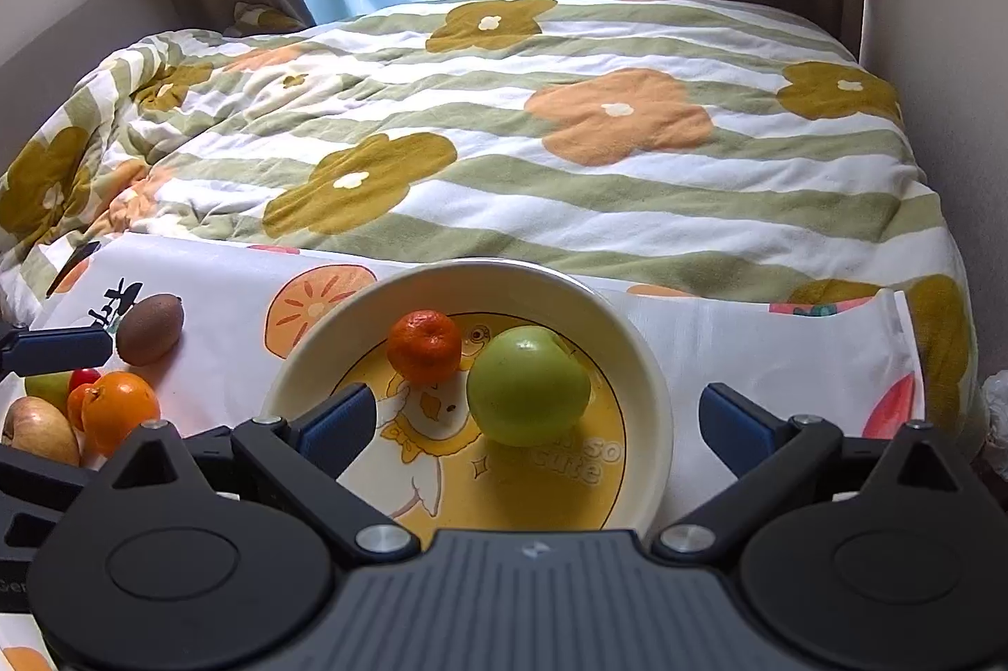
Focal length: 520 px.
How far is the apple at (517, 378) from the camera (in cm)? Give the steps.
Real size ≈ 5.1 cm
Endpoints: (489, 342), (560, 435)
Apparent size = √((560 − 489)² + (435 − 342)²) = 117 px
Distance from the camera = focal length × real size ÷ apparent size = 520 × 5.1 ÷ 117 = 22.7 cm
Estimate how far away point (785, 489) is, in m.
0.067
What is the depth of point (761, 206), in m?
0.583
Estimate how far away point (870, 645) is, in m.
0.032
